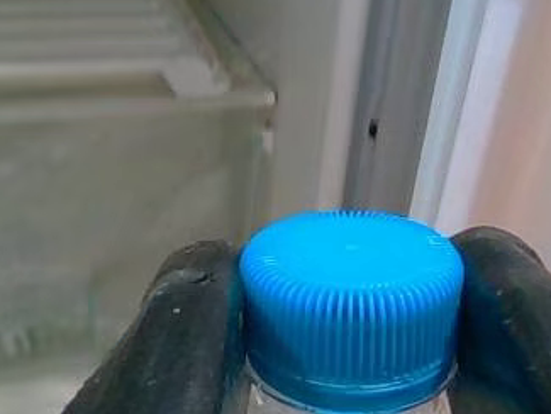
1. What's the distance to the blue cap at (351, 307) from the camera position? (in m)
0.078 m
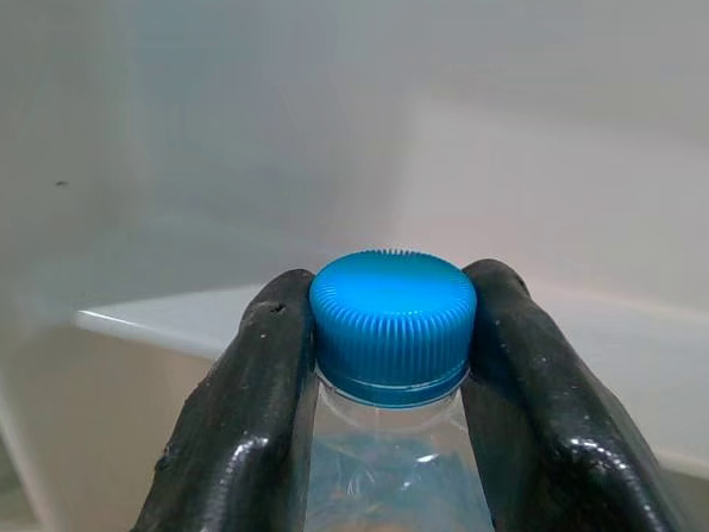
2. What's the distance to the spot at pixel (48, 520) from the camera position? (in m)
0.211 m
